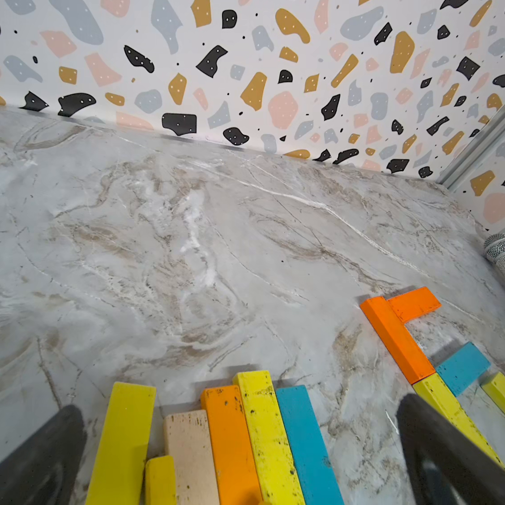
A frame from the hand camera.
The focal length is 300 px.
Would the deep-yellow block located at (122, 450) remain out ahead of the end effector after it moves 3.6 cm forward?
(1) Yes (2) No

1

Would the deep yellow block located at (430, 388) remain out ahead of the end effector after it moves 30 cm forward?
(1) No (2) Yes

1

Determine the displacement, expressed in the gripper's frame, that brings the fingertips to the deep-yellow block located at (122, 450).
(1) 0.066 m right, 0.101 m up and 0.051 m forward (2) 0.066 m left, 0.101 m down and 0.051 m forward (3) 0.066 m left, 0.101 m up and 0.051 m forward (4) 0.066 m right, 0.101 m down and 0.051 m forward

2

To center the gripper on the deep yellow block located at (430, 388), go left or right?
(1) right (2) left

1

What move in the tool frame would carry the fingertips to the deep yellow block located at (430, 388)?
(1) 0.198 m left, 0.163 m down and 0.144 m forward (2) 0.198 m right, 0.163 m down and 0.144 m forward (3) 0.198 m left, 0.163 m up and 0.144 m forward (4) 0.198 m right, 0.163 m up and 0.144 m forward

2

